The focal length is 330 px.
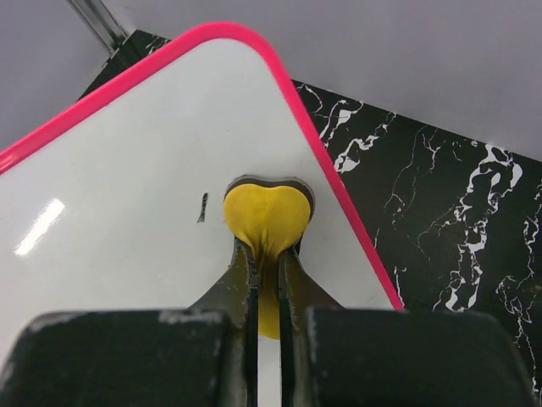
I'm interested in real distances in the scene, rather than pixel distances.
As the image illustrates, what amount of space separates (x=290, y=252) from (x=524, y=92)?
264mm

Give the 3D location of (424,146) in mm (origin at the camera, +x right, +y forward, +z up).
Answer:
(155, 340, 63)

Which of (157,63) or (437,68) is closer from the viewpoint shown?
(157,63)

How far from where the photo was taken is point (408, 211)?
0.318 metres

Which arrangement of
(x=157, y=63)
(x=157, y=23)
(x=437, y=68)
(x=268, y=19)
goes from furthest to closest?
(x=157, y=23)
(x=268, y=19)
(x=437, y=68)
(x=157, y=63)

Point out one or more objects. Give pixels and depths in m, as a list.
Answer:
- yellow eraser (264, 217): 0.127 m

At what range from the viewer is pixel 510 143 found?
315mm

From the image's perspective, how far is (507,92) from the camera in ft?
0.897

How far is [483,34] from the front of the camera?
0.798 ft

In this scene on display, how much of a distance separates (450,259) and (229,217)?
24.7 cm

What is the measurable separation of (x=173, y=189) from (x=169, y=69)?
0.160ft

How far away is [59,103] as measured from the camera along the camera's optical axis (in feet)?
1.606

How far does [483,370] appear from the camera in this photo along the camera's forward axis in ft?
0.101

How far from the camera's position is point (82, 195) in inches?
5.42

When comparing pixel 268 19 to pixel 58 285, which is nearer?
pixel 58 285

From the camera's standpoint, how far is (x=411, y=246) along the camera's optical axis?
306mm

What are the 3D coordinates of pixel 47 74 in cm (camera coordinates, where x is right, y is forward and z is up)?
(-32.1, 46.2, 18.7)

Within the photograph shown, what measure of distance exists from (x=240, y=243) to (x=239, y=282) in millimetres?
38
